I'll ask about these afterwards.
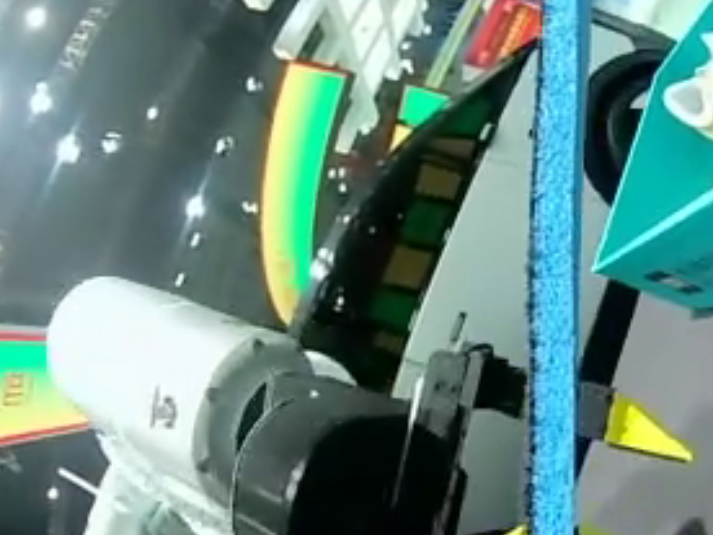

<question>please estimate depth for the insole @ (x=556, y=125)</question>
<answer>0.07 meters</answer>
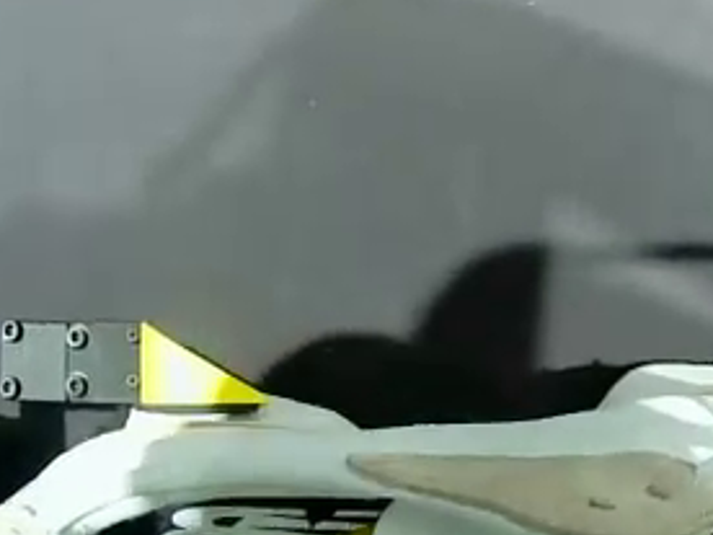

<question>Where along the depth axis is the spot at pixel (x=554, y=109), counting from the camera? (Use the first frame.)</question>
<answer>0.07 meters</answer>
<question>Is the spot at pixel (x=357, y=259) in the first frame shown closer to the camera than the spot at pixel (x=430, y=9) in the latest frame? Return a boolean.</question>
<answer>false</answer>
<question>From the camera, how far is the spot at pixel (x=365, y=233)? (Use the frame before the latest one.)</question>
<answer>2.74 meters</answer>
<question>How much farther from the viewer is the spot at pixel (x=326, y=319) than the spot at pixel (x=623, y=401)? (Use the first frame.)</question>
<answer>2.59 meters</answer>
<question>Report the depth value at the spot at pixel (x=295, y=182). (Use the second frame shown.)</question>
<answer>0.19 meters</answer>
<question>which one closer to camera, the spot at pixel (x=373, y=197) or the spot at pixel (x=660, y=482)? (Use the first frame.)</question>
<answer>the spot at pixel (x=660, y=482)</answer>
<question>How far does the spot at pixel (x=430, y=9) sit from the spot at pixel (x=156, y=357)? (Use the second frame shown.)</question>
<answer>0.16 meters</answer>
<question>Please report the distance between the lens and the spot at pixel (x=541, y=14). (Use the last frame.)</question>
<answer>0.20 meters</answer>
